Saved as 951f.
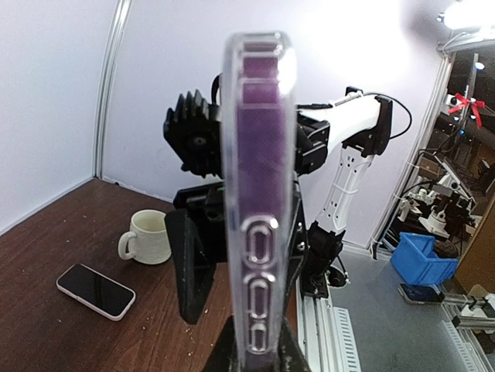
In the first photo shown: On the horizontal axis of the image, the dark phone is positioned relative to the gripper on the left.
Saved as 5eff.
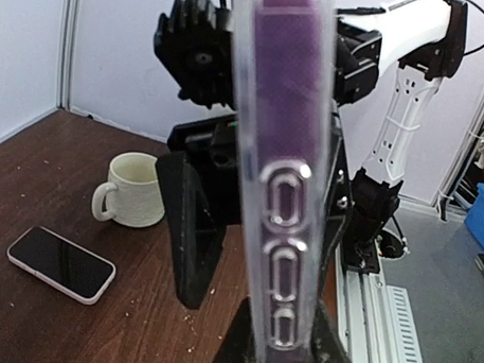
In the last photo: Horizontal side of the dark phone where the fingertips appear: right
